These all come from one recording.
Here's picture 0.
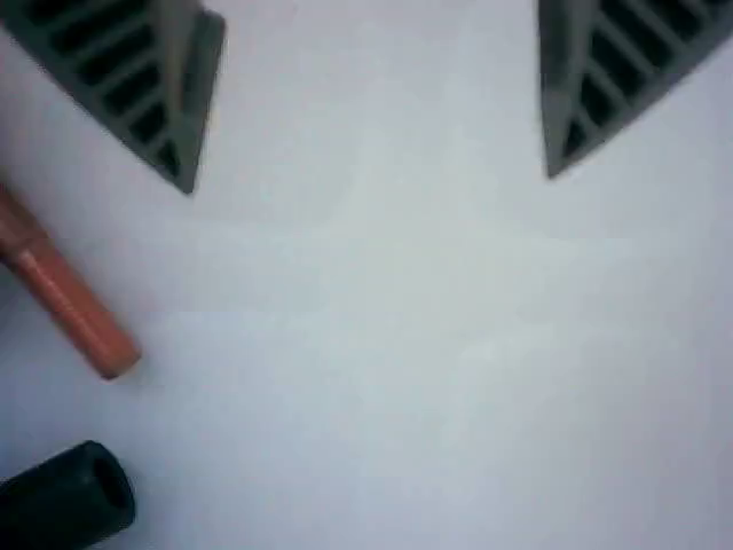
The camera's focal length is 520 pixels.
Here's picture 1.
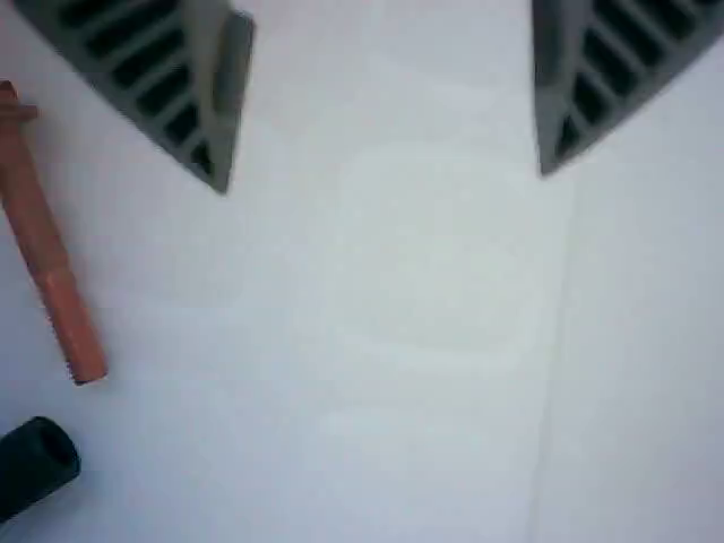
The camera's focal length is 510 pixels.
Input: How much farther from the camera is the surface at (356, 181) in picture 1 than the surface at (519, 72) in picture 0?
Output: 0.067 meters
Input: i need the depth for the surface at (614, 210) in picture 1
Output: 0.277 meters
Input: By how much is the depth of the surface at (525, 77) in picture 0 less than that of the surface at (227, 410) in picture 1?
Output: 0.062 meters
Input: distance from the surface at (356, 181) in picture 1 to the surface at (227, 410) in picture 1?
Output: 0.146 meters
